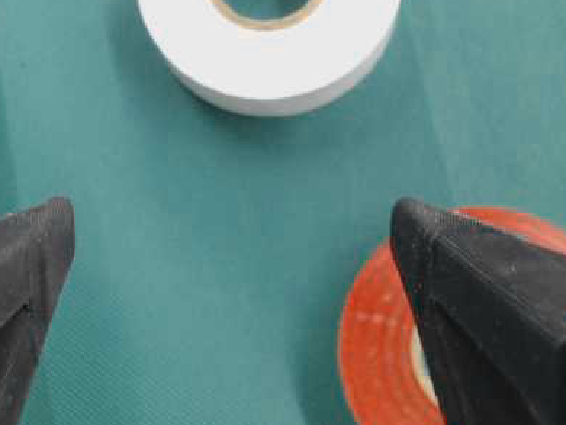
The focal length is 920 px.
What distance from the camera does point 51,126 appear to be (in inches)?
10.77

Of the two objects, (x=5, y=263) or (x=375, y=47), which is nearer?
(x=5, y=263)

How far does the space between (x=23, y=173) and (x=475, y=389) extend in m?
0.174

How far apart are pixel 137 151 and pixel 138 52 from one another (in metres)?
0.031

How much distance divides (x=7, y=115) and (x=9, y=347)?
0.152 metres

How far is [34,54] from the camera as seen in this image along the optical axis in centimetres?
27.8

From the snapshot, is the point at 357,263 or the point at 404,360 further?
the point at 357,263

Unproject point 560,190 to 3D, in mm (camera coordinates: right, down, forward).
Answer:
(77, -6, 265)

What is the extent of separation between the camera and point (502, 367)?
0.122 meters

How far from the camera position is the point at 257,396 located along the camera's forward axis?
0.256 meters

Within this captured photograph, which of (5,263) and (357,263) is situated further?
(357,263)

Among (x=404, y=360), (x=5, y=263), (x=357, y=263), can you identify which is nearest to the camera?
(x=5, y=263)

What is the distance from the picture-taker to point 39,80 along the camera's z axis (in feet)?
0.906

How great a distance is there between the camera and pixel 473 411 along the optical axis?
0.134 m

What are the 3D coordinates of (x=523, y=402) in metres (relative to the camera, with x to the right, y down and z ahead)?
(0.033, 0.027, 0.134)

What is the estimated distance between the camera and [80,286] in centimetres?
26.4

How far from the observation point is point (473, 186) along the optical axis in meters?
0.266

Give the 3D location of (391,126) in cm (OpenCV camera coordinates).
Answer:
(3.1, -2.5, 27.0)

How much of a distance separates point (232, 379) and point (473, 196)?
3.34 inches

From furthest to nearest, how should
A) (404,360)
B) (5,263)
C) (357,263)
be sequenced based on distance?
(357,263)
(404,360)
(5,263)

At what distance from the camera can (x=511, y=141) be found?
0.268m

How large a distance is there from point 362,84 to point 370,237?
4.5 centimetres

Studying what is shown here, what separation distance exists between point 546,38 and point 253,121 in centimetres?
8.8
